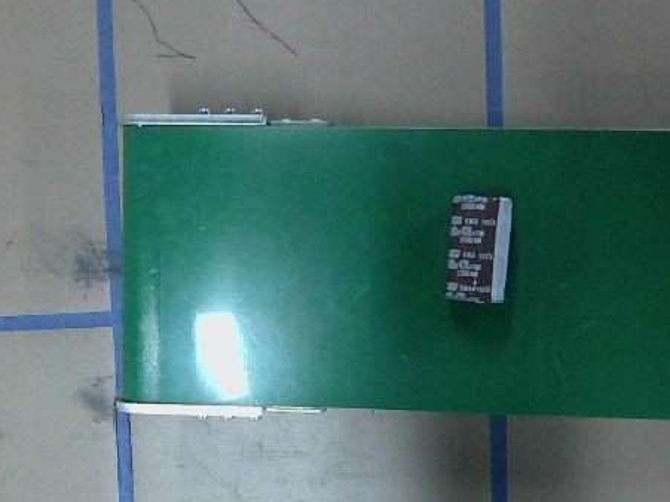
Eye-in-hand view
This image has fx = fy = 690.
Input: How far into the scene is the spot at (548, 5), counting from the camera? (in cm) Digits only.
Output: 42.9
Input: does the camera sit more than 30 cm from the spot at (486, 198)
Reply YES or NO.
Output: YES
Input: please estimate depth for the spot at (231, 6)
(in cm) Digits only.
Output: 44.0
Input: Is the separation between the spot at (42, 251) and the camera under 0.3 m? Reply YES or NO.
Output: NO
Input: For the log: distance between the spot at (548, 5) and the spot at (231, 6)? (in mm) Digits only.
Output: 196
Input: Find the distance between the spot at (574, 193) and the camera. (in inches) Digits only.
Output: 14.4
